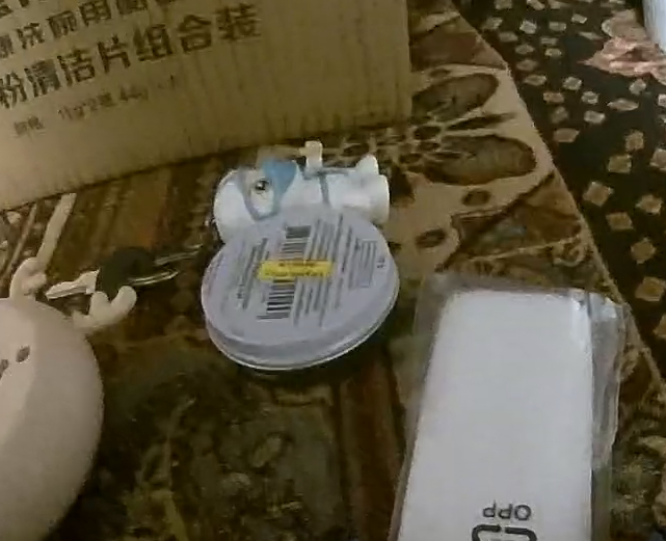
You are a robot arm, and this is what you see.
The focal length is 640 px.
How far is pixel (92,281) to pixel (487,404)? Use millimetres. A rough figure will do.
Answer:
134 mm.
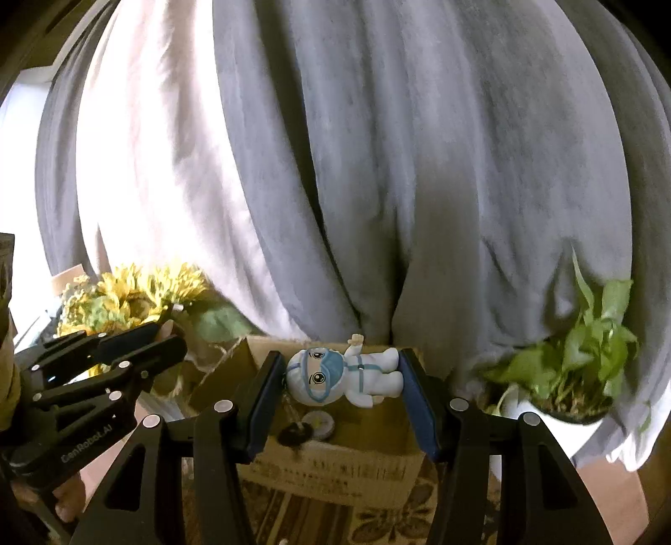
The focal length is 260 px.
How far is pixel (390,296) to pixel (293,199)? Use millimetres. A rough figure will do.
Answer:
169 mm.
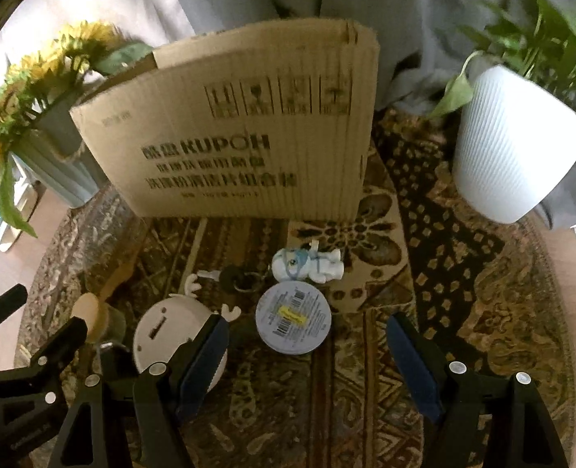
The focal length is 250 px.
How far is pixel (436,258) to pixel (331,120)? Use millimetres. A rough figure will do.
Answer:
140 mm.
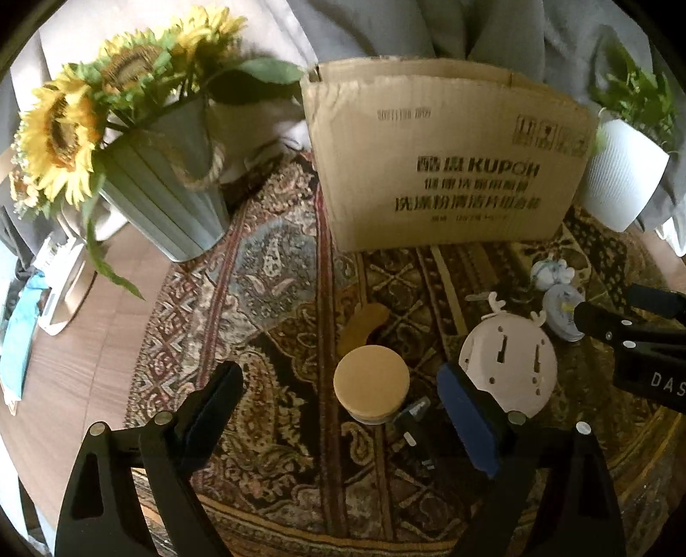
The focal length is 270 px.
How far is pixel (304,264) to pixel (204,347)? Use millimetres. A rough figure will do.
Answer:
114 mm.
